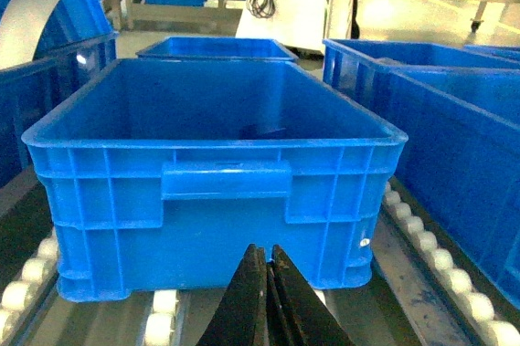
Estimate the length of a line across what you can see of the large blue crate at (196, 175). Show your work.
True size ≈ 29.6 cm
Edge pixels: (43, 183), (395, 165)
Apparent size = √((395 − 43)² + (183 − 165)²) = 352 px
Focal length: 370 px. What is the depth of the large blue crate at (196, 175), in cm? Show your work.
Distance = focal length × true size ÷ apparent size = 370 × 29.6 ÷ 352 = 31.1 cm
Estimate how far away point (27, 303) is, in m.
0.36
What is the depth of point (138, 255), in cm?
33.5
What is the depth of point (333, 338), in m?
0.07
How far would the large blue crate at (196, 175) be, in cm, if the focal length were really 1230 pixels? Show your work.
Distance = focal length × true size ÷ apparent size = 1230 × 29.6 ÷ 352 = 103.4 cm
